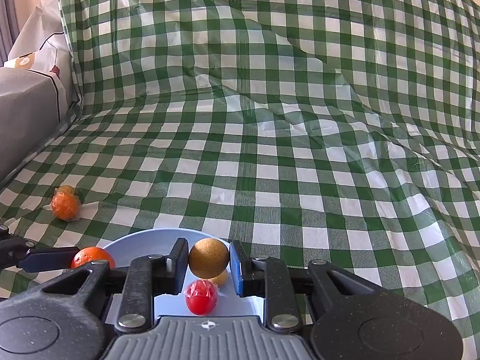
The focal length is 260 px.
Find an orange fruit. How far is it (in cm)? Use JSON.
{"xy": [64, 204], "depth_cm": 30.6}
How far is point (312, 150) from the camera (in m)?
0.42
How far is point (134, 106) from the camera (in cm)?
54.6
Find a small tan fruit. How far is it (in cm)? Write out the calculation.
Position in the image: (208, 256)
Edge pixels: (208, 238), (208, 279)
Apparent size = 279 - 238 = 41 px
True size ~ 2.0 cm
Distance = focal length * true size / apparent size = 260 * 2.0 / 41 = 12.7 cm
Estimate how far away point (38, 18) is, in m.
0.51
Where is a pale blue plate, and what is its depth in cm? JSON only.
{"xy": [159, 240], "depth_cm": 27.2}
